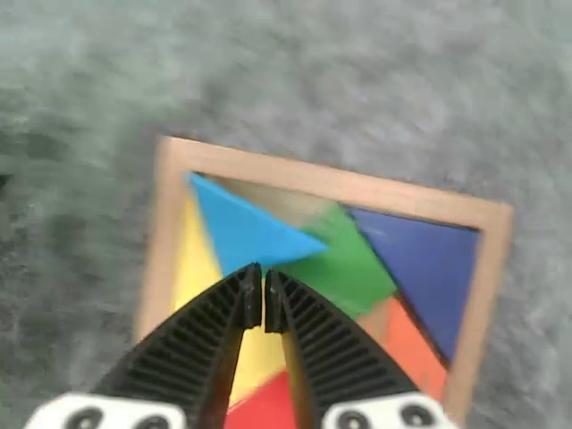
* **the wooden tray located at (x=331, y=183) depth estimate:** 14.1 cm
* **measured distance pixel (x=389, y=286) to pixel (x=221, y=412):** 7.5 cm
* **camera depth of pixel (x=115, y=121):** 13.4 cm
